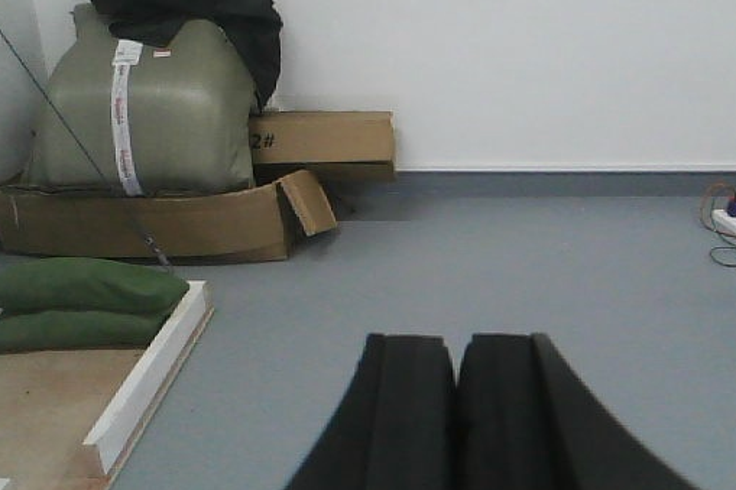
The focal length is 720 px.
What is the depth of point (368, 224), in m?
2.50
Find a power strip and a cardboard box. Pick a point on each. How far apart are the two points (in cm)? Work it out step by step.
Power strip: at (732, 226), depth ~ 243.0 cm
Cardboard box: at (346, 146), depth ~ 236.7 cm
Offset across the image ~ 131.9 cm
Depth offset = 243.0 - 236.7 = 6.3 cm
Distance = sqrt(offset across the image**2 + depth offset**2) = sqrt(131.9**2 + 6.3**2) = 132.1 cm
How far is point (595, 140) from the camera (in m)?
2.66
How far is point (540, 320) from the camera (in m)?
1.90
